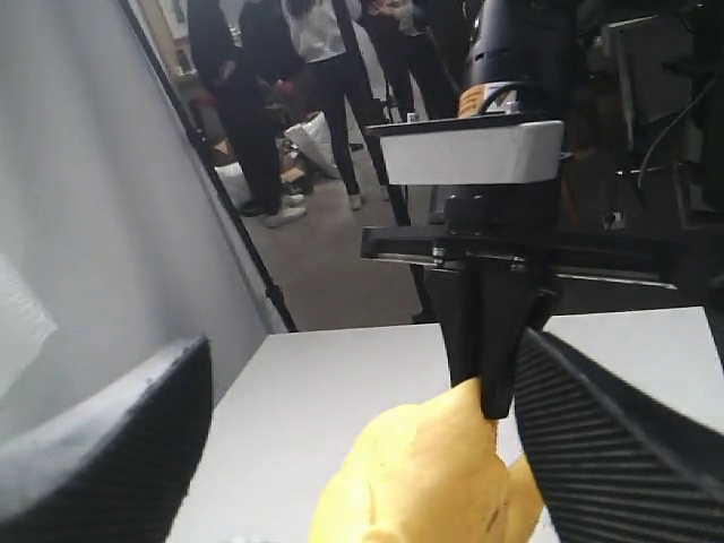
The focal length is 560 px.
the spot at pixel (207, 445) range from camera (mm): 806
the spot at pixel (111, 71)-the spot at pixel (625, 70) closer to camera: spot at pixel (111, 71)
the spot at pixel (531, 17) camera distance (mm): 283
shallower of the spot at pixel (334, 457) and the spot at pixel (179, 233): spot at pixel (334, 457)
the spot at pixel (625, 70) to the spot at pixel (111, 71) straight line (mm): 2601
distance camera to the spot at pixel (553, 265) (mm): 262
